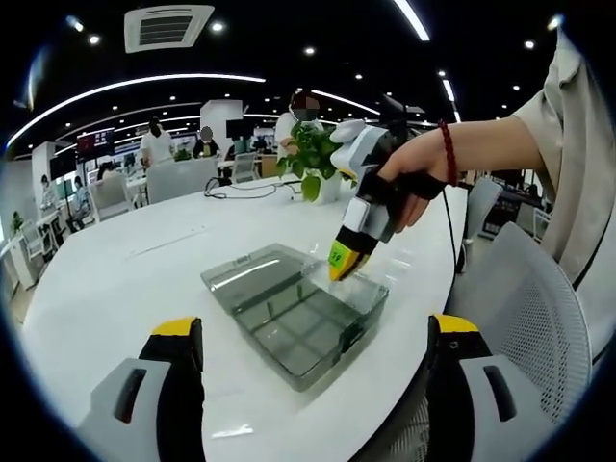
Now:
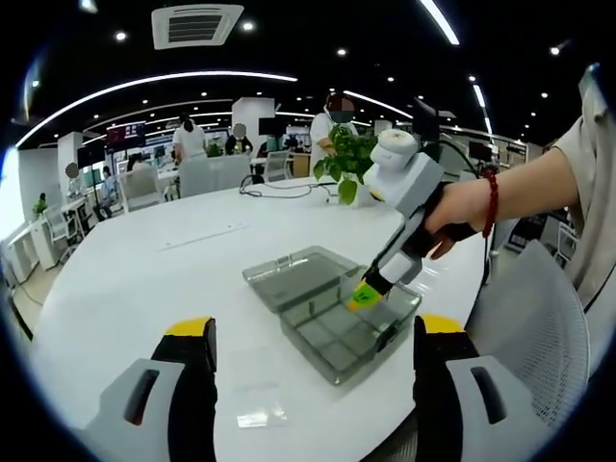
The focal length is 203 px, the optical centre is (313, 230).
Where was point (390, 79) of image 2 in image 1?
[358, 76]
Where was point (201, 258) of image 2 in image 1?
[164, 264]
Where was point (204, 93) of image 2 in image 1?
[173, 97]
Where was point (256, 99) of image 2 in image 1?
[224, 101]
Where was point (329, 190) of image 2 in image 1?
[294, 188]
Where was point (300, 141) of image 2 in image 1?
[269, 142]
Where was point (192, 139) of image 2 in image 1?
[159, 143]
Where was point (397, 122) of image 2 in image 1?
[366, 120]
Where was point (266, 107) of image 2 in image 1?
[233, 109]
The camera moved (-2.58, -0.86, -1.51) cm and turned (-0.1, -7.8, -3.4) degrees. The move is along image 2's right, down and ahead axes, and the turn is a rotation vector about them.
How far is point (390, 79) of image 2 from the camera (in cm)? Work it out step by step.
Match in image 1: (358, 76)
Lens distortion: too large to triangulate
Estimated depth ≈ 364.9 cm
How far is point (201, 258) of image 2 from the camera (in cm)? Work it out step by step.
Match in image 1: (164, 264)
Lens distortion: too large to triangulate
Estimated depth ≈ 40.5 cm
